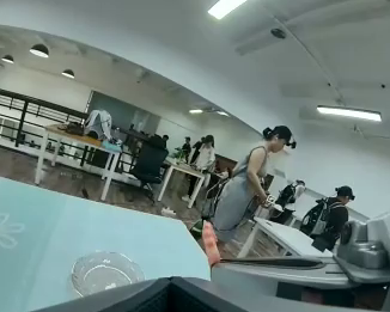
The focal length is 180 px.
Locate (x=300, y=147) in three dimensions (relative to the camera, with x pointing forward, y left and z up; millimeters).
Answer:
(4551, -2747, 290)

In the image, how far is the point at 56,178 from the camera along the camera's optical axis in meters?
1.938

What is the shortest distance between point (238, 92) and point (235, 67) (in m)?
0.492

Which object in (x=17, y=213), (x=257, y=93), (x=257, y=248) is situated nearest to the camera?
(x=17, y=213)

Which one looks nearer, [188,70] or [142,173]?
[142,173]

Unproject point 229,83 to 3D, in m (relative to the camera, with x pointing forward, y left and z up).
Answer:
(3.517, -0.669, 1.413)

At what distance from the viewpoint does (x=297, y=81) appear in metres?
3.575

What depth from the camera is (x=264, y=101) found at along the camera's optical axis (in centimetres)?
394.8

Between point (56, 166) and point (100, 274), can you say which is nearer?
point (100, 274)

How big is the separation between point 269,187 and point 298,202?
931mm

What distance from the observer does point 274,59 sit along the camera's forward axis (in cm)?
329.5

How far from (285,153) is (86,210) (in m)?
5.137

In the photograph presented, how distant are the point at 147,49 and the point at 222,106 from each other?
1673 millimetres

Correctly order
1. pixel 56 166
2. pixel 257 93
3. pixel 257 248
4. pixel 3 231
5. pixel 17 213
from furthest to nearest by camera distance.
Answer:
1. pixel 257 93
2. pixel 257 248
3. pixel 56 166
4. pixel 17 213
5. pixel 3 231

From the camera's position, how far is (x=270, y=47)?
9.951 ft

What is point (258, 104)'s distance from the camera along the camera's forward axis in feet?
12.796

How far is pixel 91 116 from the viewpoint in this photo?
1977 mm

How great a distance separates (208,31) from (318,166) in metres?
3.684

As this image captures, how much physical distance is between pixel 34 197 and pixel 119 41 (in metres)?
2.936

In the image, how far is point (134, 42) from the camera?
263.4cm

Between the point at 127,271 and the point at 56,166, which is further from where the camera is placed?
the point at 56,166

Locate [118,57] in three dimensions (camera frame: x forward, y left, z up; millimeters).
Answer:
(2627, 1156, 1609)

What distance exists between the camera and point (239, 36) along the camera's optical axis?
3139mm
